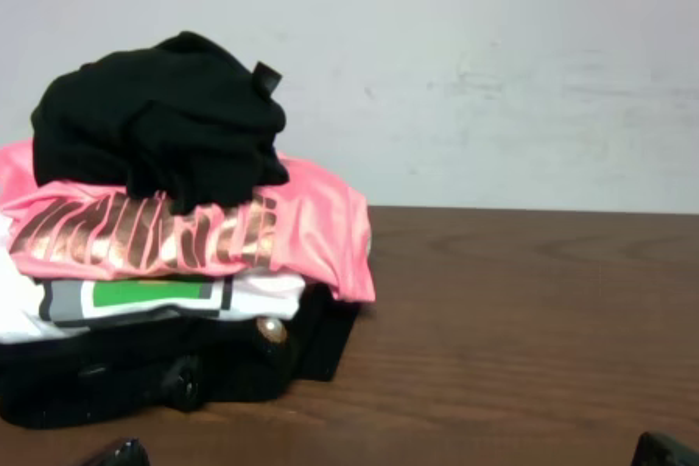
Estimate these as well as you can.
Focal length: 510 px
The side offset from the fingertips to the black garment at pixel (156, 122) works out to 13.0 cm to the left.
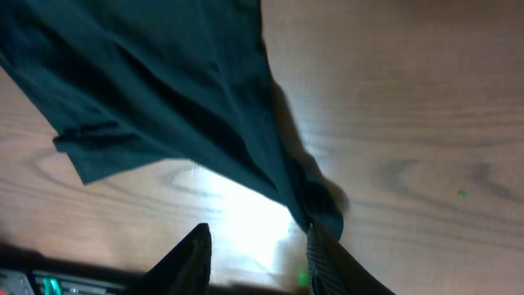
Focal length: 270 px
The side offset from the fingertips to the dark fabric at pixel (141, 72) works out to 11.7 cm to the left.
